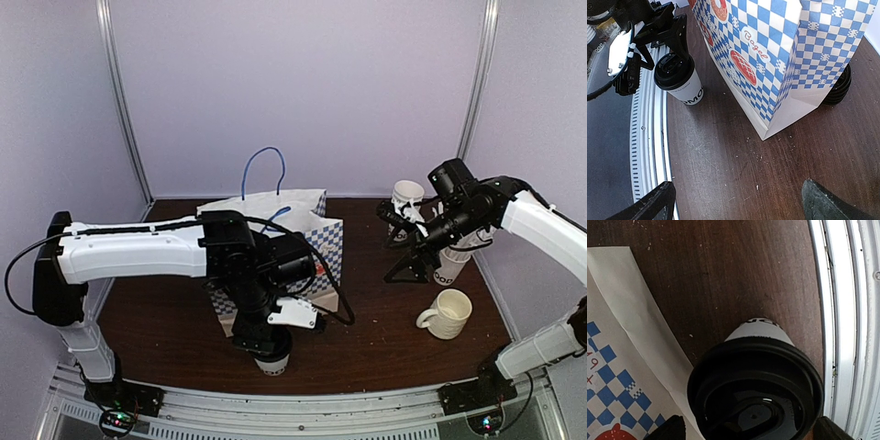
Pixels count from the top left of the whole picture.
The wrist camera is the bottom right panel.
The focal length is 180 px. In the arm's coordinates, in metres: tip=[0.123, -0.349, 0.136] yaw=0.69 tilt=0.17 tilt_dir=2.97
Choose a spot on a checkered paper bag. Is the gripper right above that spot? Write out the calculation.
Checkered paper bag: pixel (600, 377)
Going straight down, the gripper lands at: (751, 419)
Offset right in the image ≈ -0.104 m
Offset up in the image ≈ 0.020 m
Image right, in the arm's axes = (cos(yaw), sin(yaw)) = (cos(0.69), sin(0.69)) = (0.771, 0.637)
Image up, in the arm's axes = (-sin(yaw), cos(yaw)) = (-0.637, 0.771)
Move = offset right × image right + offset up × image up = -0.104 × (0.771, 0.637) + 0.020 × (-0.637, 0.771) = (-0.093, -0.051) m
Target = tip + move = (0.123, -0.349) + (-0.093, -0.051) = (0.030, -0.400) m
Distance to move = √((-0.093)² + (-0.051)²) = 0.106 m
Lined up (within 0.02 m)? 0.106 ≥ 0.02, so no
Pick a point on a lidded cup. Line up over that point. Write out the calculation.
Lidded cup: pixel (756, 401)
Going straight down, the gripper lands at: (751, 419)
Offset right in the image ≈ 0.003 m
Offset up in the image ≈ 0.017 m
Image right, in the arm's axes = (cos(yaw), sin(yaw)) = (cos(0.69), sin(0.69)) = (0.771, 0.637)
Image up, in the arm's axes = (-sin(yaw), cos(yaw)) = (-0.637, 0.771)
Move = offset right × image right + offset up × image up = 0.003 × (0.771, 0.637) + 0.017 × (-0.637, 0.771) = (-0.009, 0.015) m
Target = tip + move = (0.123, -0.349) + (-0.009, 0.015) = (0.114, -0.334) m
Distance to move = √((-0.009)² + 0.015²) = 0.017 m
Lined up already (within 0.02 m)? 0.017 < 0.02, so yes
